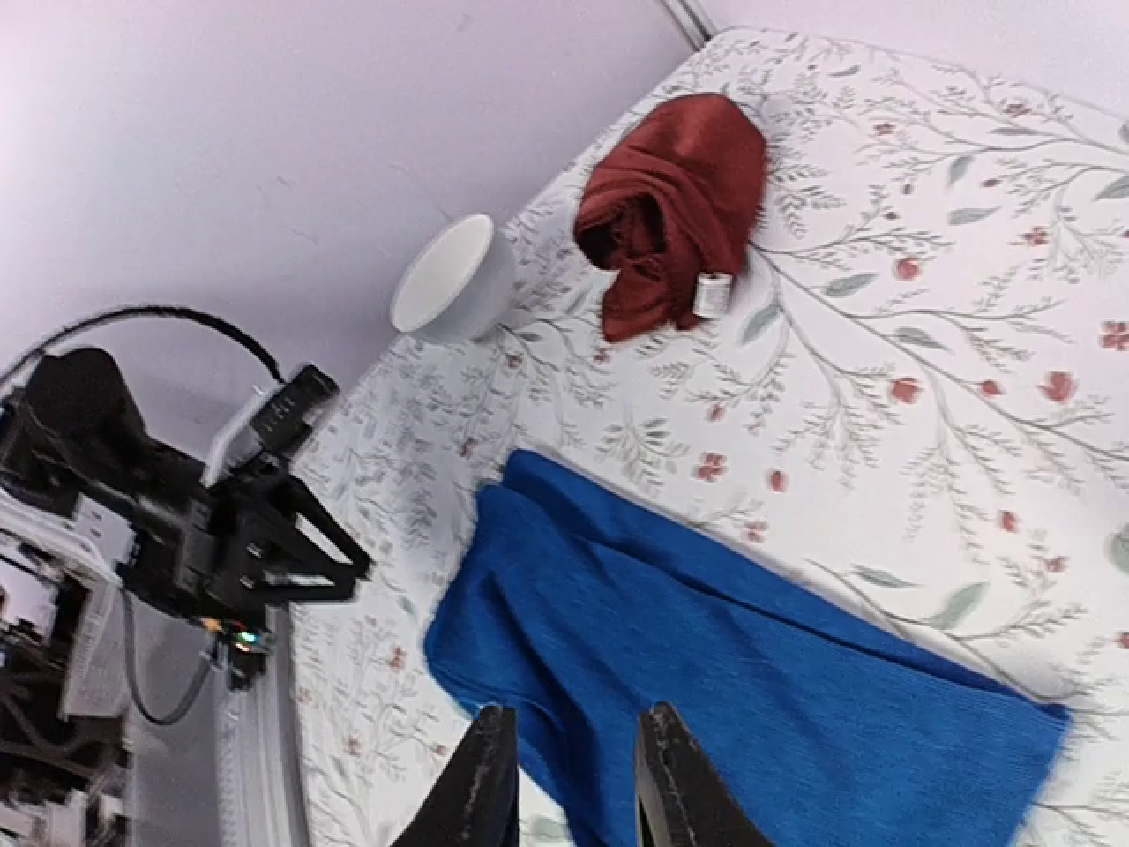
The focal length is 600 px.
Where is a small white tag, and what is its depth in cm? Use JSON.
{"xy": [711, 299], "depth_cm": 32.9}
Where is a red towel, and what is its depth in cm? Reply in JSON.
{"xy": [672, 202], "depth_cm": 33.5}
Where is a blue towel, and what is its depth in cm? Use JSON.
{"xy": [590, 609], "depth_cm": 29.4}
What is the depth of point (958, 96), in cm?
29.7
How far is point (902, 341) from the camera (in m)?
0.260
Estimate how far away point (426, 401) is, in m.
0.522
